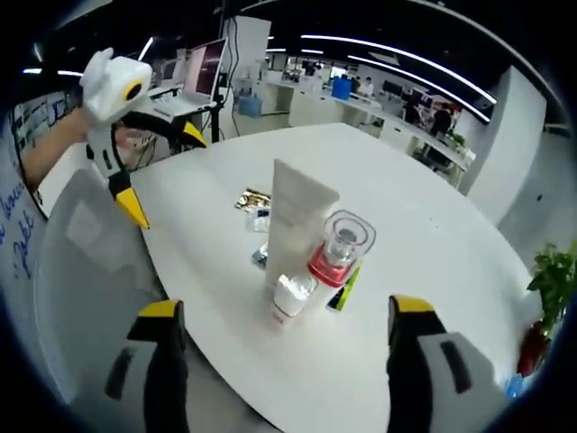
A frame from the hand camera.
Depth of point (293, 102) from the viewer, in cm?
Close to 259.0 cm.
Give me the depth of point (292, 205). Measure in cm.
Estimated at 14.9 cm.
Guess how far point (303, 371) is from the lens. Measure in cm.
I'd say 17.5 cm.
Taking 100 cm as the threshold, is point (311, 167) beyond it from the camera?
nope
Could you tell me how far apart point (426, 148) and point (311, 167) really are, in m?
My estimate is 2.818 m.
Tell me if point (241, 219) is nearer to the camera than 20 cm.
nope
